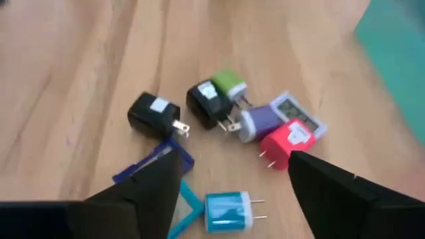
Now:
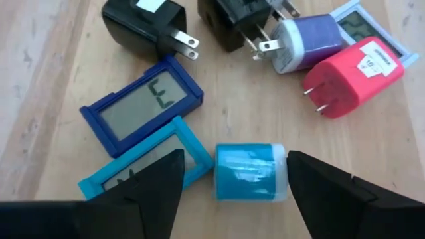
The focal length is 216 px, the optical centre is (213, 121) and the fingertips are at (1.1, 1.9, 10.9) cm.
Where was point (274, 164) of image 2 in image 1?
[243, 205]
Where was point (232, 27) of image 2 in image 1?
[210, 118]
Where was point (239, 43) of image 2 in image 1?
[215, 125]
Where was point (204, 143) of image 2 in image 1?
[197, 194]
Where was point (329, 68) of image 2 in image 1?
[271, 140]
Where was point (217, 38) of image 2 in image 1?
[200, 122]
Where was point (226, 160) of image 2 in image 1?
[213, 204]
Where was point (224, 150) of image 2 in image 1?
[211, 197]
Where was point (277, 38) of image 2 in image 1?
[239, 121]
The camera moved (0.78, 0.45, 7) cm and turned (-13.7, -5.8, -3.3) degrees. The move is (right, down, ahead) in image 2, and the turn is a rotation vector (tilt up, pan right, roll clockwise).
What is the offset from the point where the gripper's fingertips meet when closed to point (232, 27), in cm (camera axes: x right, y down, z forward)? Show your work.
Match in image 1: (210, 118)
Lens distortion: small
Without the rotation = (210, 118) rotated by (13.7, 5.8, 3.3) degrees = (234, 65)
Disparity in y = 65 - 27 = 38 px
Pixels from centre = 65 - 121 = -56 px
Depth = (focal length * move down - pixels from centre * move ahead) / disparity = (216 * 0.45 - (-56) * 7) / 38 = (97.2 - (-392)) / 38 = 489.2 / 38 = 12.9 cm
Right of the camera = (x - centre x) * depth / focal length = (232 - 213) * 12.9 / 216 = 1.1 cm
Down from the camera = (y - centre y) * depth / focal length = (27 - 121) * 12.9 / 216 = -5.6 cm
From the fingertips = (right, down, depth) - fingertips = (1.1, -5.6, 12.9) - (1.1, 1.9, 10.9) = (0.0, -7.5, 2.0) cm
Would closing now pinch that exact spot? no
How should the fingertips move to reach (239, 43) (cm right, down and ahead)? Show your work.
Match in image 1: (215, 125)
Lens distortion: small
Without the rotation = (215, 125) rotated by (13.7, 5.8, 3.3) degrees = (239, 73)
Disparity in y = 73 - 43 = 30 px
Pixels from centre = 73 - 121 = -48 px
Depth = (focal length * move down - pixels from centre * move ahead) / disparity = (216 * 0.45 - (-48) * 7) / 30 = (97.2 - (-336)) / 30 = 433.2 / 30 = 14.4 cm
Right of the camera = (x - centre x) * depth / focal length = (239 - 213) * 14.4 / 216 = 1.7 cm
Down from the camera = (y - centre y) * depth / focal length = (43 - 121) * 14.4 / 216 = -5.2 cm
From the fingertips = (right, down, depth) - fingertips = (1.7, -5.2, 14.4) - (1.1, 1.9, 10.9) = (0.6, -7.1, 3.5) cm
Would closing now pinch that exact spot? no
